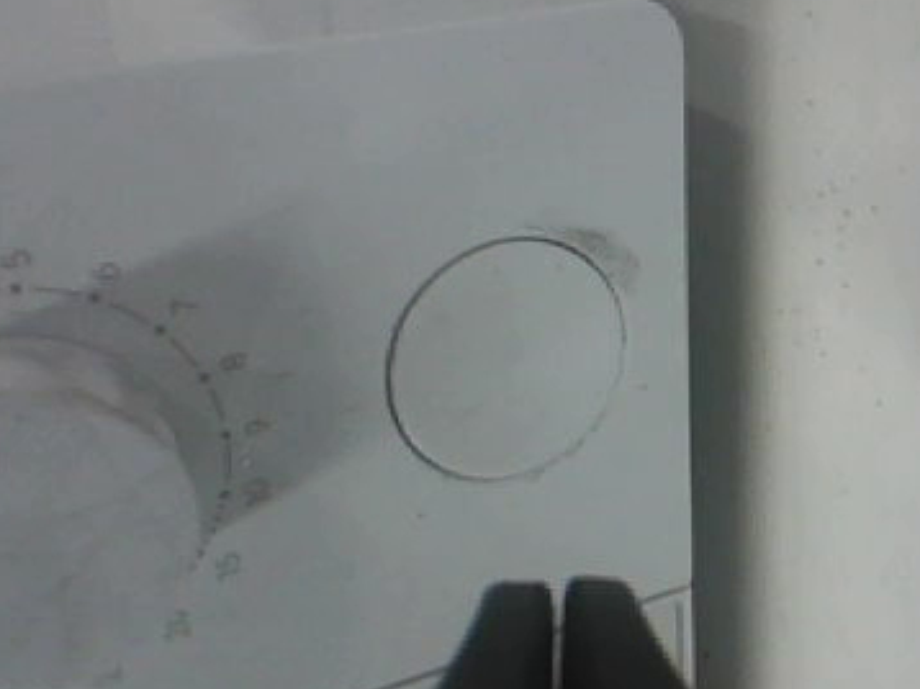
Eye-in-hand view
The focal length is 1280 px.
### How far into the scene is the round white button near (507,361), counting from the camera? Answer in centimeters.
17.5 cm

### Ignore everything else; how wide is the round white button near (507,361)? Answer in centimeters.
3.6 cm

